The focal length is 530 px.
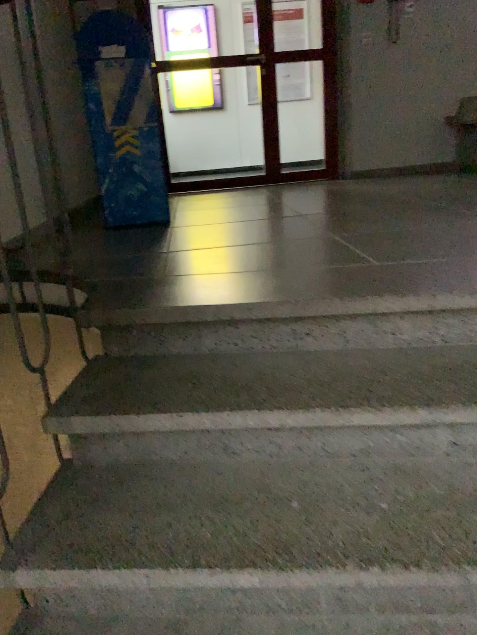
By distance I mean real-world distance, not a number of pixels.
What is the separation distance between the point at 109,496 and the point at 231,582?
13.9 inches

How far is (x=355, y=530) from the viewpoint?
106cm

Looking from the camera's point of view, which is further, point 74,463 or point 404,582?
point 74,463

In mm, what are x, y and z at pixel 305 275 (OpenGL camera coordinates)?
(218, 113, -1690)

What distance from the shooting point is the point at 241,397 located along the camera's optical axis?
131 cm

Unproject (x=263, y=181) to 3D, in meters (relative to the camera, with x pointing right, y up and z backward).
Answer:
(0.23, 1.17, -4.77)

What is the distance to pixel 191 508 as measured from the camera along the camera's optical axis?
1.16 meters

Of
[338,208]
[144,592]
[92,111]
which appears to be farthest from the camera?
[338,208]

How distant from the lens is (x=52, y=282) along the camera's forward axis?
6.74 ft

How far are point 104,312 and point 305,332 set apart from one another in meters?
0.59

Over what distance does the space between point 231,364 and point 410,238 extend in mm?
1054

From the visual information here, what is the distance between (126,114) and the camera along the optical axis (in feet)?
9.16

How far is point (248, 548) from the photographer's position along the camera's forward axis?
104 centimetres

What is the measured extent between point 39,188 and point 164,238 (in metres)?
1.01

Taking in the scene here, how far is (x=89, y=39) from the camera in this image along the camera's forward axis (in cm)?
269

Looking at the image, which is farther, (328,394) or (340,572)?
(328,394)

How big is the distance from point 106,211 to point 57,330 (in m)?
0.72

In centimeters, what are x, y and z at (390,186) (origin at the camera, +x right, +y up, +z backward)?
(109, 89, -378)

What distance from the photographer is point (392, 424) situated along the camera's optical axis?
4.04 feet

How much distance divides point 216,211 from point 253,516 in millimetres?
2500

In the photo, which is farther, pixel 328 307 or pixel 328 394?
pixel 328 307

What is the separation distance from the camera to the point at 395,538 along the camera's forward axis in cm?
104

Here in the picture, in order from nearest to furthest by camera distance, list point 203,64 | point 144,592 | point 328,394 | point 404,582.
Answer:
1. point 404,582
2. point 144,592
3. point 328,394
4. point 203,64
